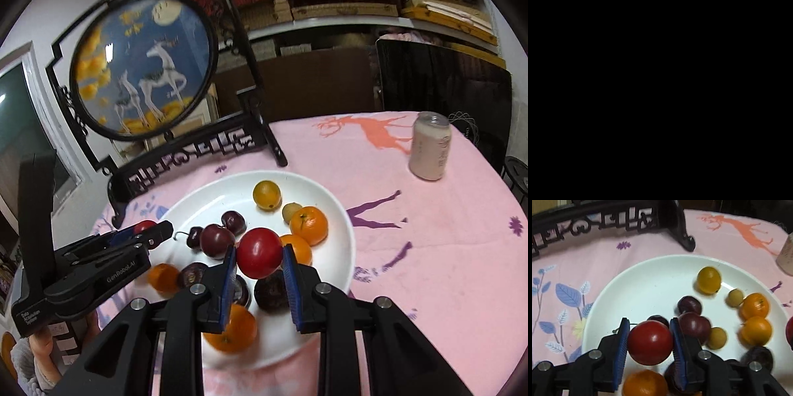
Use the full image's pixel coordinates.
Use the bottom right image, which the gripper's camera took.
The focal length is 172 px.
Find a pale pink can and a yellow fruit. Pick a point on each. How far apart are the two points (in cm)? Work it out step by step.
Pale pink can: at (792, 253), depth: about 26.6 cm
Yellow fruit: at (709, 280), depth: about 21.9 cm
Difference in the image plane: about 23.2 cm
Depth difference = 26.6 - 21.9 = 4.7 cm
Distance = sqrt(difference in the image plane^2 + depth difference^2) = sqrt(23.2^2 + 4.7^2) = 23.7 cm
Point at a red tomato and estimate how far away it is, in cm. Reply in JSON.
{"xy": [650, 343], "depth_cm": 9.7}
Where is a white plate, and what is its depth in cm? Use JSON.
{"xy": [649, 286], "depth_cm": 22.8}
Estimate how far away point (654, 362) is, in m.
0.10
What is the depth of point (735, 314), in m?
0.21
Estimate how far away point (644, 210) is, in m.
0.32
